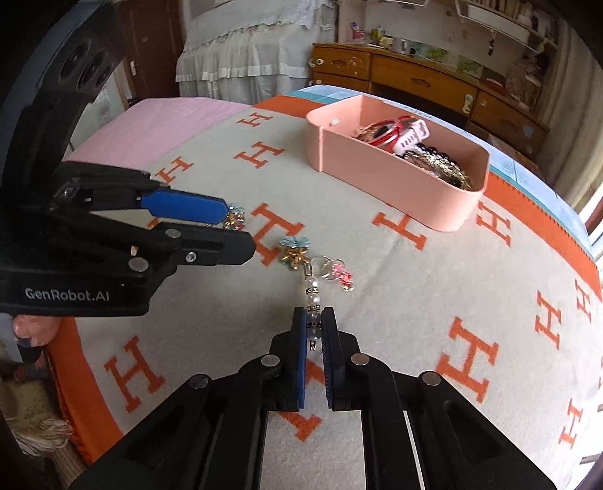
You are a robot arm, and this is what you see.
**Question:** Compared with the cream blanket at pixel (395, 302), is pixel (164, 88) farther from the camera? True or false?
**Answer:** True

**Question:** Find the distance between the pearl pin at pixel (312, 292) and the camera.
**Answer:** From the viewpoint of this photo, the pearl pin at pixel (312, 292) is 13.7 cm away.

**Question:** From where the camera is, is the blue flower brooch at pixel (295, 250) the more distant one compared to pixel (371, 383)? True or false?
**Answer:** True

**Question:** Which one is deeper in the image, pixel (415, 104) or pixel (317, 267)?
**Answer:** Between pixel (317, 267) and pixel (415, 104), the greater distance from the camera belongs to pixel (415, 104).

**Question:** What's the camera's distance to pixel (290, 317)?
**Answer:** In this image, the depth of pixel (290, 317) is roughly 13.4 cm.

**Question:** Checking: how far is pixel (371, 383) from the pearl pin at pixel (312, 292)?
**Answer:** The straight-line distance between pixel (371, 383) and the pearl pin at pixel (312, 292) is 7.9 cm.

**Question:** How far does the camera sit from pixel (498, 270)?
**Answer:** Measured from the camera, pixel (498, 270) is 14.6 cm away.

